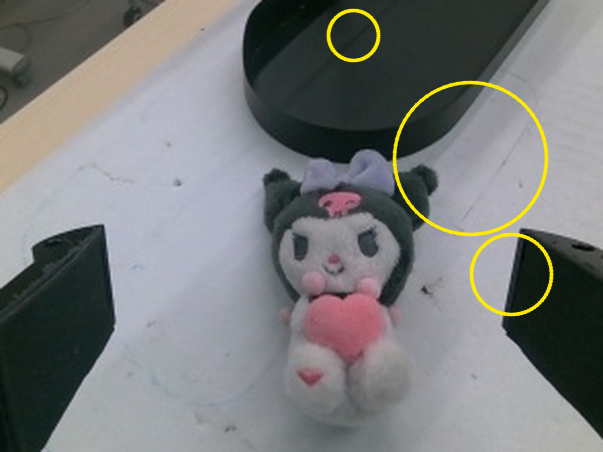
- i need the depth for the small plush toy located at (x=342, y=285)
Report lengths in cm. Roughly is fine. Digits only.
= 18
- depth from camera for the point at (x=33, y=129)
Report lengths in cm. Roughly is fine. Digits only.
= 33
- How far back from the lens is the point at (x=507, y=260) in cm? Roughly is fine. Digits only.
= 24
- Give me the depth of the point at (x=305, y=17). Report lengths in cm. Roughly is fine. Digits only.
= 34
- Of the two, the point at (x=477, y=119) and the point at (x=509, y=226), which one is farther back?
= point at (x=477, y=119)
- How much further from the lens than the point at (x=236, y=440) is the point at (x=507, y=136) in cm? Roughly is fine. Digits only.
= 8
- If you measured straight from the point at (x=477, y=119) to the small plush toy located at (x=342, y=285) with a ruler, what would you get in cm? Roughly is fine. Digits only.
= 16
